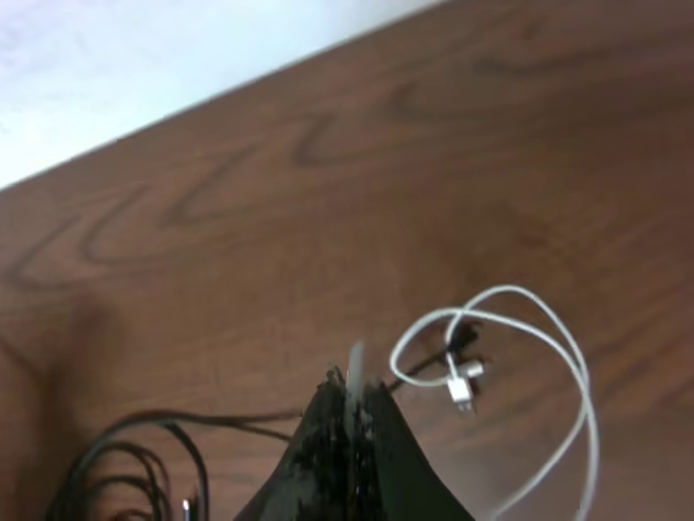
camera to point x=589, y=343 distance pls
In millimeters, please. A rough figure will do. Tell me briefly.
Approximately 321 mm.
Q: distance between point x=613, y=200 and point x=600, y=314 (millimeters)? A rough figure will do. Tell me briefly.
It comes to 82 mm.
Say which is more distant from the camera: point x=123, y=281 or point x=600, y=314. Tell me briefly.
Point x=123, y=281 is more distant.
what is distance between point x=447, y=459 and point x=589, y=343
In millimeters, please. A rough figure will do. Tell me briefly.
Straight line: 127 mm.
